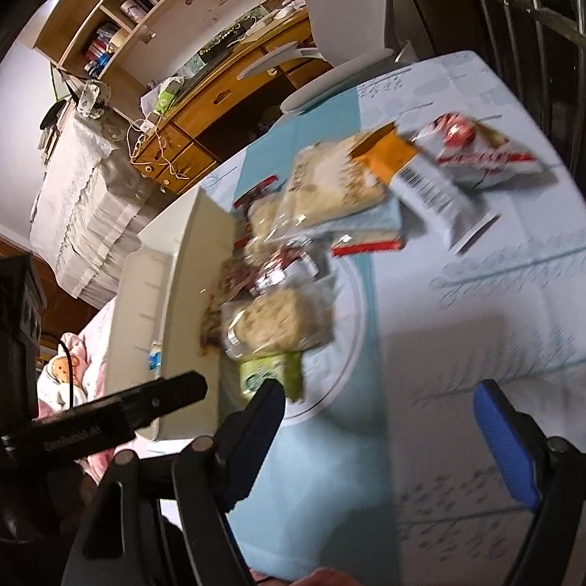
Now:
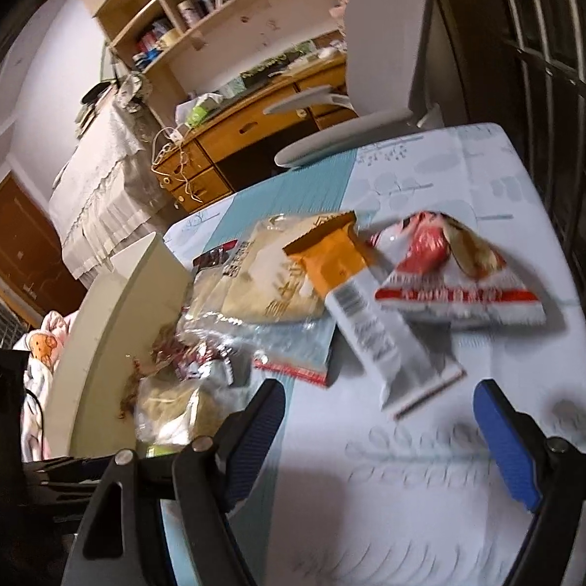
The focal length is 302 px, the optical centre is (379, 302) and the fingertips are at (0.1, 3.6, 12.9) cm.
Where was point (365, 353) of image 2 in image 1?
[430, 210]
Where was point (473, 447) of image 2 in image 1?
[521, 259]
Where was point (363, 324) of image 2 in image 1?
[425, 189]
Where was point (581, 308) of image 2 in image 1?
[566, 168]
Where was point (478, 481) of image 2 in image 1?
[532, 281]
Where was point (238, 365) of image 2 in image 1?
[316, 260]
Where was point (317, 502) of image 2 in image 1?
[420, 333]
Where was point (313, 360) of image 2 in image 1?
[390, 226]
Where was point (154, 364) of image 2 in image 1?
[228, 292]
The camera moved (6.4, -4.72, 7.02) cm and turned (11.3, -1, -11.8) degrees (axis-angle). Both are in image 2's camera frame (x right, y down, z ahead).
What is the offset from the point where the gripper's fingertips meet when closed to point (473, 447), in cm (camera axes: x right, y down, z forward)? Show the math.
In image 1: (521, 259)
Lens distortion: too large to triangulate
Depth ≈ 14.8 cm
Right of the camera ≈ 5.2 cm
Down from the camera ≈ 8.1 cm
Offset = (right, down, depth) − fingertips = (5.2, 8.1, 14.8) − (0.1, 3.6, 12.9) = (5.1, 4.5, 1.9) cm
If I closed now, would that point be between the fingertips? no
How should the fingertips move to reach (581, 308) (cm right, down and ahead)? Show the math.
In image 1: (566, 168)
Lens distortion: too large to triangulate
Depth ≈ 16.9 cm
Right of the camera ≈ 13.5 cm
Down from the camera ≈ 0.4 cm
Offset = (right, down, depth) − fingertips = (13.5, 0.4, 16.9) − (0.1, 3.6, 12.9) = (13.4, -3.2, 4.0) cm
If I closed now, would that point be between the fingertips? no
